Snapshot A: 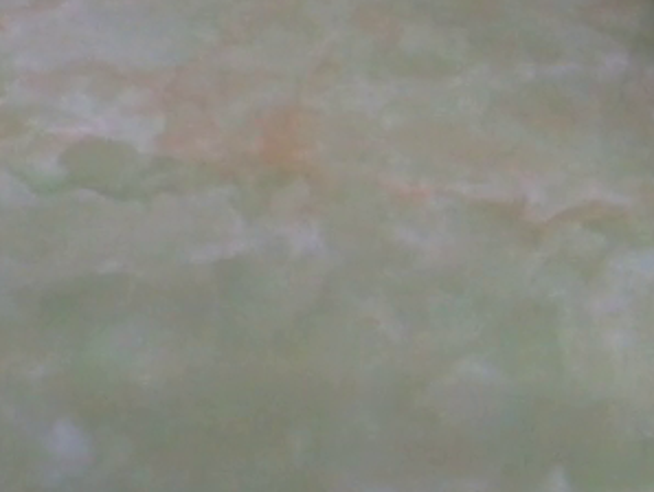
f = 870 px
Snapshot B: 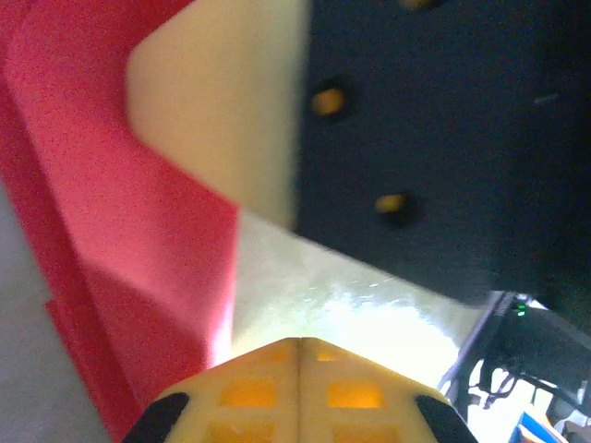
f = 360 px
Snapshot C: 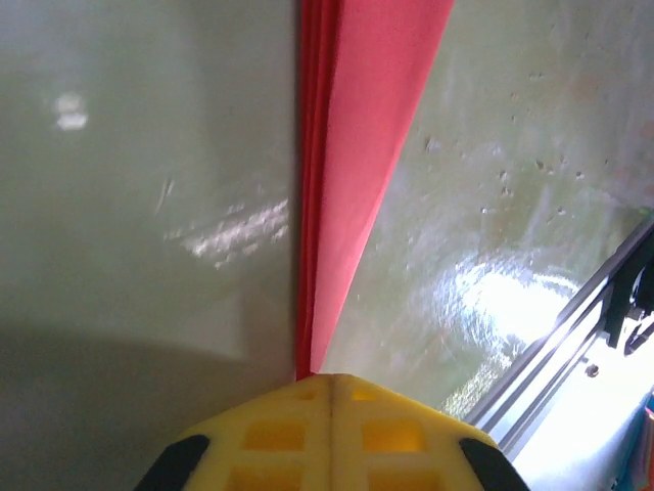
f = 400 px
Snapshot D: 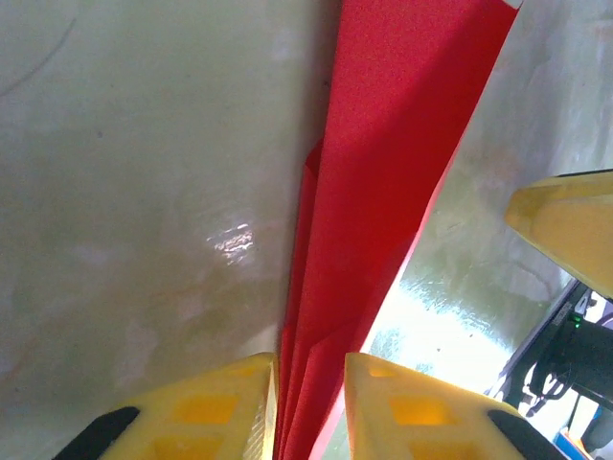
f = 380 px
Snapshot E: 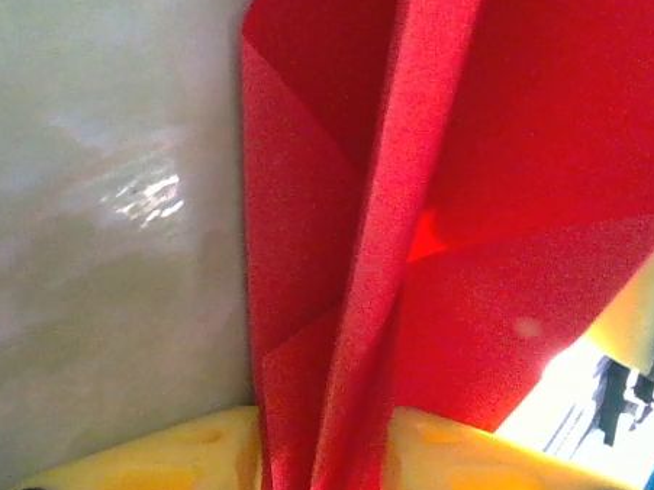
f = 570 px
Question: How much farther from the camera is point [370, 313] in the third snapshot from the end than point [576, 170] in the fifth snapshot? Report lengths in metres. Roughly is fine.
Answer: 0.02

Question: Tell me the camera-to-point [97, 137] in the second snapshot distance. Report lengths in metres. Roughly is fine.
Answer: 0.07

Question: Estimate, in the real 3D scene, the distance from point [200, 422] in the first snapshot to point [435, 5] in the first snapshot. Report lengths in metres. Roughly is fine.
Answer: 0.20

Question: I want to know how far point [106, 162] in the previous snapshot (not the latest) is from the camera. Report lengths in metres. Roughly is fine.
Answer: 0.06

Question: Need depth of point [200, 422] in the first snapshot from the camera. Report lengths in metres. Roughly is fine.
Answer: 0.21

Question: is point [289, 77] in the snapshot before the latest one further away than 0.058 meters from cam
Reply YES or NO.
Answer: YES

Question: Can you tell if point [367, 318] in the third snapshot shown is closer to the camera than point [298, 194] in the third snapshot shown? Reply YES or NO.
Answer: NO

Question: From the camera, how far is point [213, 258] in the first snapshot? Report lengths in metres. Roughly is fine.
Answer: 0.25

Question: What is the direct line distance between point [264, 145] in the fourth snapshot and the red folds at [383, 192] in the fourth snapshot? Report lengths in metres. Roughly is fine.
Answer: 0.04

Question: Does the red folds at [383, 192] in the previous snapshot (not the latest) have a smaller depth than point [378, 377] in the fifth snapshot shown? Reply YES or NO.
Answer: NO

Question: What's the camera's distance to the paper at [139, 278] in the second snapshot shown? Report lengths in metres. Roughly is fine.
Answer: 0.08

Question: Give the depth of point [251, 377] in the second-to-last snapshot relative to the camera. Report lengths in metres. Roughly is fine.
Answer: 0.08

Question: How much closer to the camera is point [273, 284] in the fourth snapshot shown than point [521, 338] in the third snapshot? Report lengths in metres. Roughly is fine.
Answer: 0.08

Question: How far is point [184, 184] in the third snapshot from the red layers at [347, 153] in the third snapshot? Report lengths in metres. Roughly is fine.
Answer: 0.03

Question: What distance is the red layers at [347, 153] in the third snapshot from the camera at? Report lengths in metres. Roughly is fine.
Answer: 0.08

